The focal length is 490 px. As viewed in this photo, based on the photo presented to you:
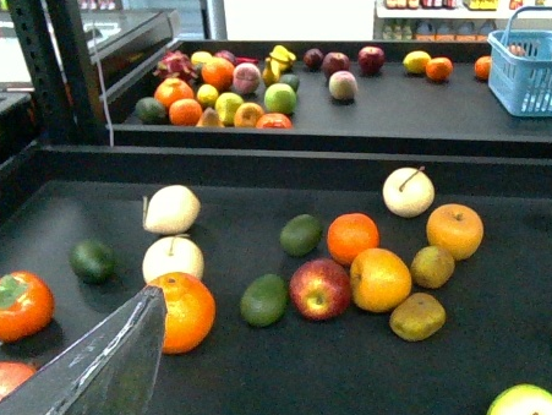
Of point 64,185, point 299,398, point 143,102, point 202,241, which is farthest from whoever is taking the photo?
point 143,102

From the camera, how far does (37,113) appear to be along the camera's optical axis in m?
1.057

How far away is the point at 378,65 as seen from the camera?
152.9cm

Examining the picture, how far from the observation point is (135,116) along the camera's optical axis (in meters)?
1.306

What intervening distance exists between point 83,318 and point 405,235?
1.670 ft

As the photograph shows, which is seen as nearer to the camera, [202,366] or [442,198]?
[202,366]

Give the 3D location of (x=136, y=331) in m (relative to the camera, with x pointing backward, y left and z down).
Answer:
(-0.088, 0.024, 0.022)

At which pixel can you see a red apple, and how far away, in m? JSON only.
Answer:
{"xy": [320, 288], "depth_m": 0.630}

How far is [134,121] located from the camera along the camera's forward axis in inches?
50.56

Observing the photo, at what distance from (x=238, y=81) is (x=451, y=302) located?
935 millimetres

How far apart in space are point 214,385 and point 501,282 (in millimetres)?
431

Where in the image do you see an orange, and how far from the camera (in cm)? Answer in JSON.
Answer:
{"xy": [354, 236], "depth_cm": 72.0}

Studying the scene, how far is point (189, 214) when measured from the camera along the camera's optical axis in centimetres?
82.9

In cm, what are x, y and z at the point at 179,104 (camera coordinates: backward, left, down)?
(-121.4, 23.5, -25.3)

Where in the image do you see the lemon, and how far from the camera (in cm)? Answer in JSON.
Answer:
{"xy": [416, 63], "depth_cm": 151.8}

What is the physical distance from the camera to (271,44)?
1.645 meters

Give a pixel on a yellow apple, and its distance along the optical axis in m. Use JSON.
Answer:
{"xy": [454, 229], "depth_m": 0.731}

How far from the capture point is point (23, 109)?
102.3cm

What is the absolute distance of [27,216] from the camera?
0.935 meters

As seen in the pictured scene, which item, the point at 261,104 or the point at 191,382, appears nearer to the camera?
the point at 191,382

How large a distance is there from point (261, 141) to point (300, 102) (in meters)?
0.356
